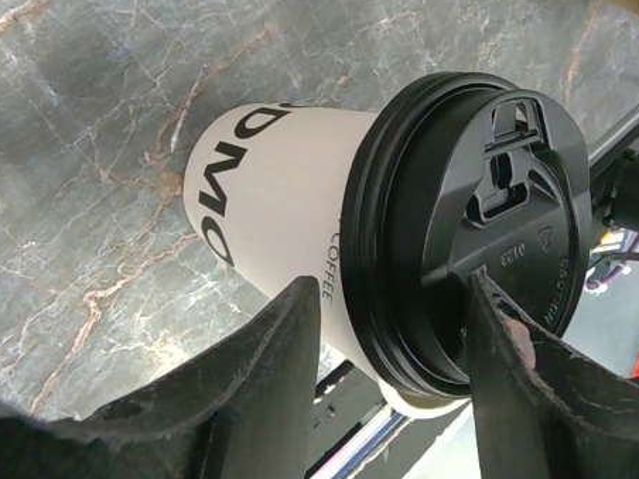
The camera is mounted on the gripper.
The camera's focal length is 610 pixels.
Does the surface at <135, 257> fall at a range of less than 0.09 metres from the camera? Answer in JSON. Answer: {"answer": false}
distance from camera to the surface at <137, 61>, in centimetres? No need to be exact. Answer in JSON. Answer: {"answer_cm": 20}
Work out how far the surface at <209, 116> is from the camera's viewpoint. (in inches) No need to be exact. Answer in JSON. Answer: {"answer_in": 9}
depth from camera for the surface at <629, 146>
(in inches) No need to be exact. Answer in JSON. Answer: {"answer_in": 19}
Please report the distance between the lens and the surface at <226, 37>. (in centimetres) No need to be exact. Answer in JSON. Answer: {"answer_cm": 22}
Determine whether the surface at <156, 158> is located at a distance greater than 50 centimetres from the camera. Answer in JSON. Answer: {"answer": false}
